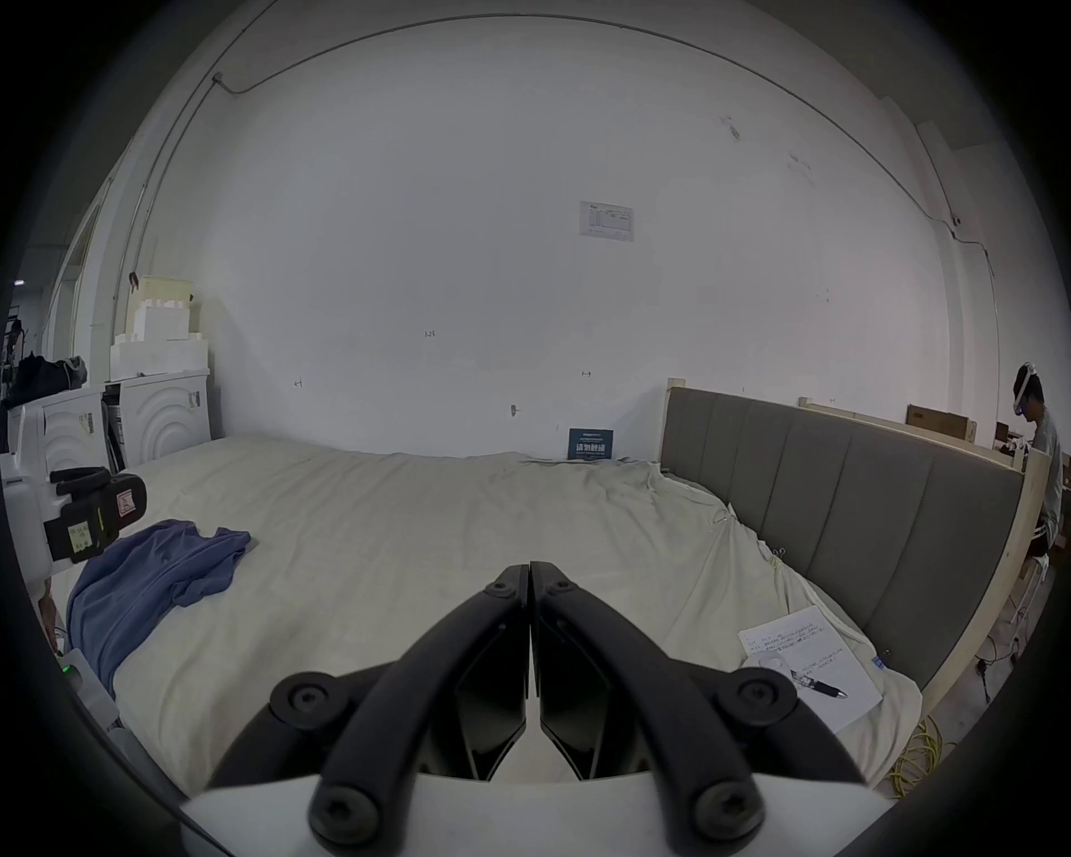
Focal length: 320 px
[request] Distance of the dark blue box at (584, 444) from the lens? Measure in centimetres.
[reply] 124.3 centimeters
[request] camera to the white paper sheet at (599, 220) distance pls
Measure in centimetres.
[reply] 107.4 centimeters
